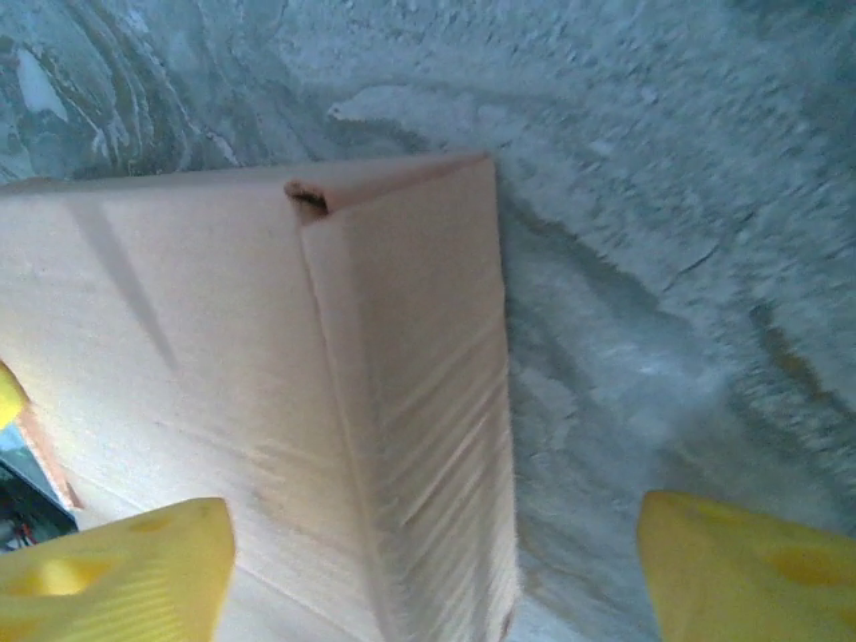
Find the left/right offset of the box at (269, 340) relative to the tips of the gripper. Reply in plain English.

Maybe 0.9 inches to the left.

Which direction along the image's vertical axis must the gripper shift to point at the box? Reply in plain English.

Up in the wrist-cam view.

